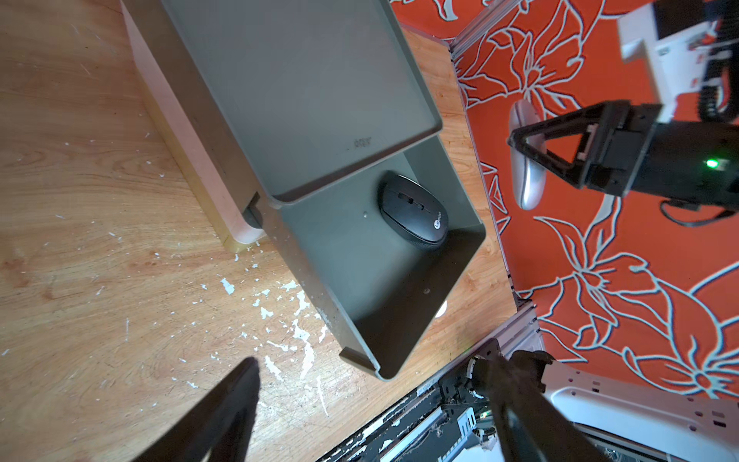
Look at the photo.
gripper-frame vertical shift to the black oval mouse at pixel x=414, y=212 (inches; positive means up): -1.2
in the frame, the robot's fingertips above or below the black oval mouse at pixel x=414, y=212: below
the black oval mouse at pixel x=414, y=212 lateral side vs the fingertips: right
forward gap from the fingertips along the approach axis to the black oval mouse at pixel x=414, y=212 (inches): 7.7
